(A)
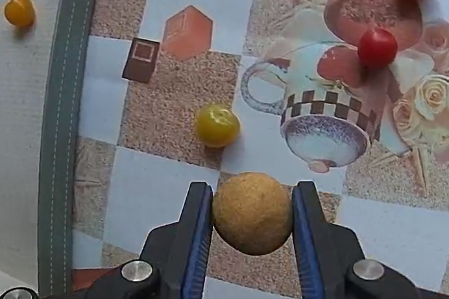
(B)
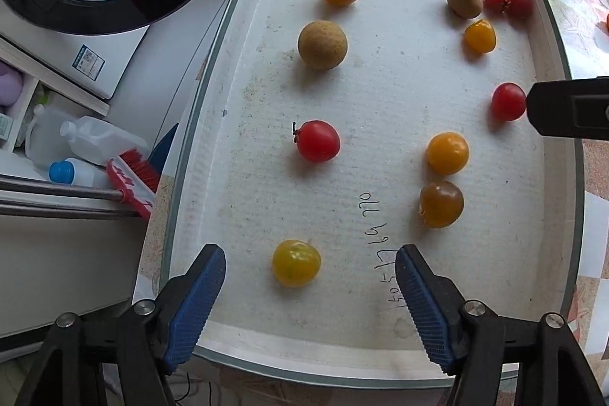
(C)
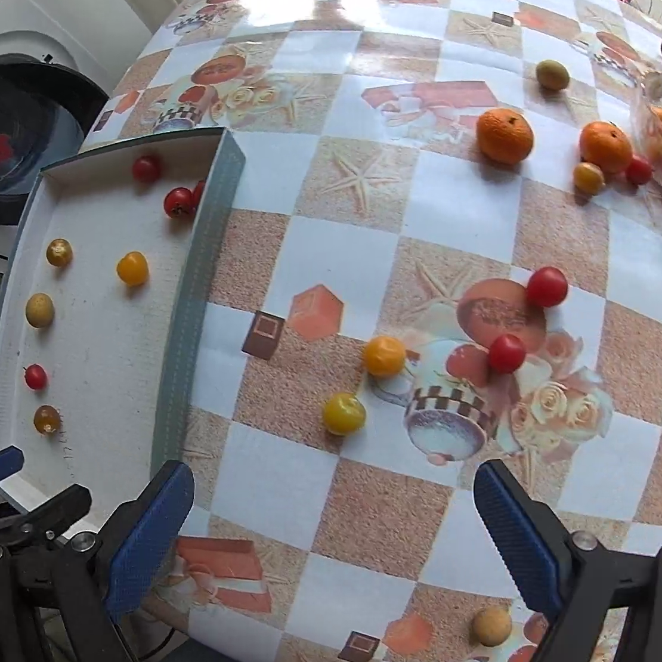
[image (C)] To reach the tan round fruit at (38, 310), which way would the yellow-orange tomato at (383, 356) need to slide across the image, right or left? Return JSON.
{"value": "left"}
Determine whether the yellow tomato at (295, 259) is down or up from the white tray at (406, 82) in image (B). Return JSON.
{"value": "down"}
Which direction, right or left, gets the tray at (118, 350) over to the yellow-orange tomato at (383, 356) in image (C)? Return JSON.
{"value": "right"}
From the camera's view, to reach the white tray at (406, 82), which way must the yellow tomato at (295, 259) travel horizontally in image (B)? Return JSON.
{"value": "right"}
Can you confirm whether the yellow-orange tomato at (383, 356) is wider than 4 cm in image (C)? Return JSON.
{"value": false}
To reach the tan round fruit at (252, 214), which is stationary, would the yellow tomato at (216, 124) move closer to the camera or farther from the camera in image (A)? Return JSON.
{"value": "closer"}
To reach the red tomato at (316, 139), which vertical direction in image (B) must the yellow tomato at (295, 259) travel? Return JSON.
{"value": "up"}
